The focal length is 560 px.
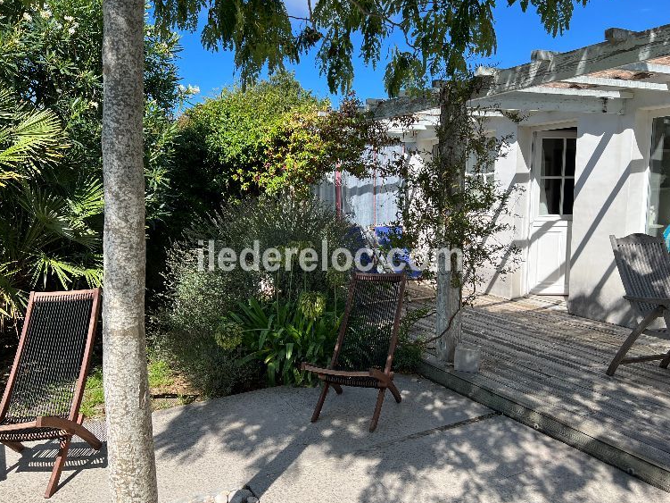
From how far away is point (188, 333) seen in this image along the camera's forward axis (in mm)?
5309

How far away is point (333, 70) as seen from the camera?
4292 millimetres

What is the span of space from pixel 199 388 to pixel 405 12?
3591mm

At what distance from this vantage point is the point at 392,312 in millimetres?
4789

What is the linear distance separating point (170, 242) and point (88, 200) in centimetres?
161

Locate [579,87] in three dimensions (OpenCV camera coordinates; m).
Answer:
(2.78, -1.87, 6.35)

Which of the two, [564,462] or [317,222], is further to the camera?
[317,222]

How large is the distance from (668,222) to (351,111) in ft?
13.3

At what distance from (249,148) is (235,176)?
480mm

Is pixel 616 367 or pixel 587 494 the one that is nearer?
pixel 587 494

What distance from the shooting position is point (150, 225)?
277 inches

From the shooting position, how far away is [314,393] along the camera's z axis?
16.1 feet

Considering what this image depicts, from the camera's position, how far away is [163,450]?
387cm

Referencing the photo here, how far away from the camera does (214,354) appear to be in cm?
506

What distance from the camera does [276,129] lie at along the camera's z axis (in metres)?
8.44

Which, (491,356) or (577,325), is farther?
(577,325)

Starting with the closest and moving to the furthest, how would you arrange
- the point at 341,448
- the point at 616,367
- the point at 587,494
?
the point at 587,494, the point at 341,448, the point at 616,367

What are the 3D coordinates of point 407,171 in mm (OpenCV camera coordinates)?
(668, -742, 5147)

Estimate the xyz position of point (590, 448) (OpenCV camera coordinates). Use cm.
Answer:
(173, 133, 377)

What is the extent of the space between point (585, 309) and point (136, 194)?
6.50 meters

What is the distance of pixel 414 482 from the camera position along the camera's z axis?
3423 mm

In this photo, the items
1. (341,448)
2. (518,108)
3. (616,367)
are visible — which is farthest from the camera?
(518,108)

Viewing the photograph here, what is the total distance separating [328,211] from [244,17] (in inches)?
133
